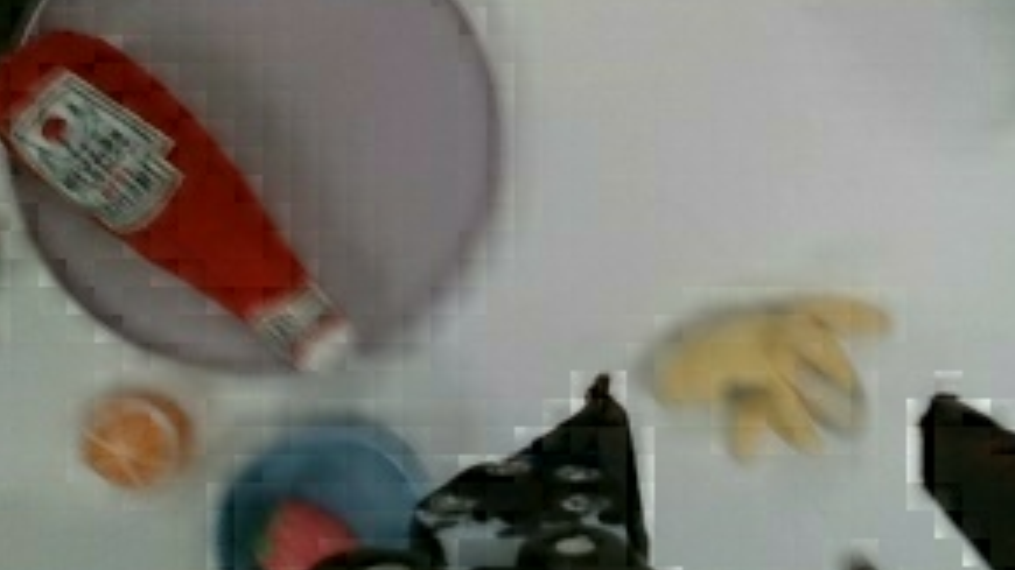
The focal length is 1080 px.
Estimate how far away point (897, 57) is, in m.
0.592
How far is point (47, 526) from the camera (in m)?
0.591
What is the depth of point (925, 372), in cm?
58.9
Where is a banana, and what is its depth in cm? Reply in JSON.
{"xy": [768, 365], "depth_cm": 58.9}
